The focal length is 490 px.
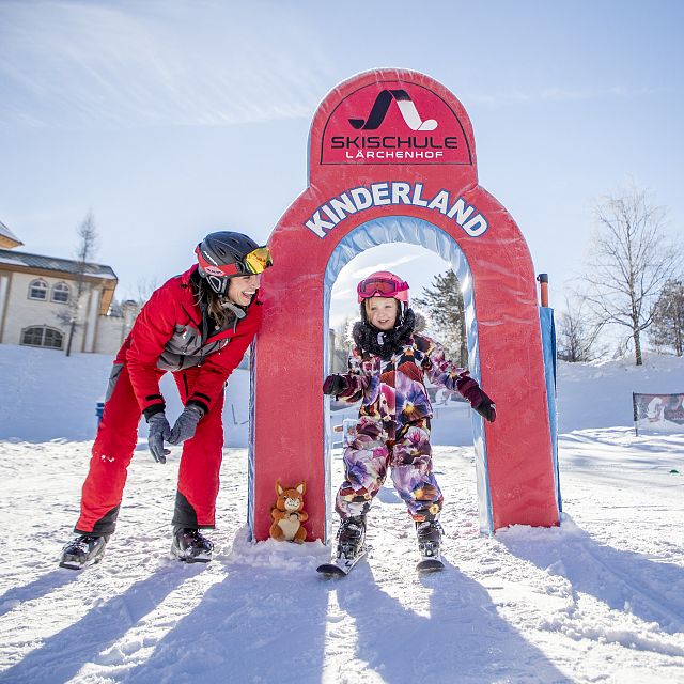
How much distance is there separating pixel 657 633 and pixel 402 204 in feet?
7.98

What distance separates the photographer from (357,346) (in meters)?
2.70

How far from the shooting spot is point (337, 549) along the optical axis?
2209 millimetres

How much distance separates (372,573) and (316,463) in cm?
78

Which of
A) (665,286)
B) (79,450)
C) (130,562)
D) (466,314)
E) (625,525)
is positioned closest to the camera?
(130,562)

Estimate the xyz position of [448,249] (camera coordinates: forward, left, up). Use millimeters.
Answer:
(3156, -689, 599)

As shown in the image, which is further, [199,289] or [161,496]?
[161,496]

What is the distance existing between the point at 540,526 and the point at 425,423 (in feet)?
2.93

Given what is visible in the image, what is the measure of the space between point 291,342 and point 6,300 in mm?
26492

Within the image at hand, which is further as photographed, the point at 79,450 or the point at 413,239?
the point at 79,450

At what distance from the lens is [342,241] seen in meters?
3.06

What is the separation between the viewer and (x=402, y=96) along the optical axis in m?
3.21

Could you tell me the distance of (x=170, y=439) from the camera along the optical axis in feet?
7.48

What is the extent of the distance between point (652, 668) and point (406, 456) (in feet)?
4.30

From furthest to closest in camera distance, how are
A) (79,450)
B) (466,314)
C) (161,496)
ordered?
(79,450), (161,496), (466,314)

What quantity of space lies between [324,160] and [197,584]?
249 cm

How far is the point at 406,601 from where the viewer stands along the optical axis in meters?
1.77

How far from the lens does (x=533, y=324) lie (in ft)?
9.53

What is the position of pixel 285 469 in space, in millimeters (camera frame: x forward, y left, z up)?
(2758, 318, -723)

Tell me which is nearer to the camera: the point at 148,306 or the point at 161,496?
the point at 148,306

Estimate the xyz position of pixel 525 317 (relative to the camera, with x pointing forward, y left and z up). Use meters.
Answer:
(2.90, -1.09, 0.14)

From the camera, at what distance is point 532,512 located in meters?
2.71

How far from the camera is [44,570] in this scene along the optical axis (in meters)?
2.12
